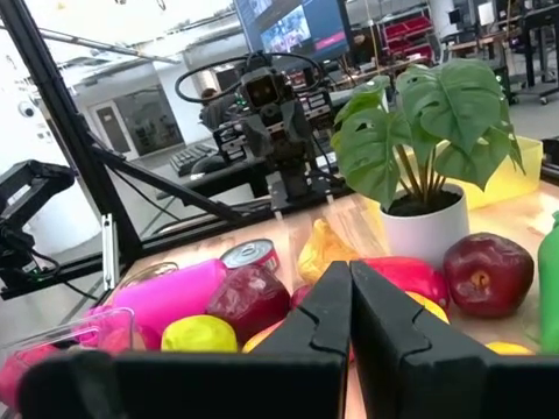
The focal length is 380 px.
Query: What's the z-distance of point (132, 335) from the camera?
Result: 0.31 meters.
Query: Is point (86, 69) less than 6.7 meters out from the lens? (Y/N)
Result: Y.
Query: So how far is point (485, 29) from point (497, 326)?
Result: The distance is about 5.68 meters.
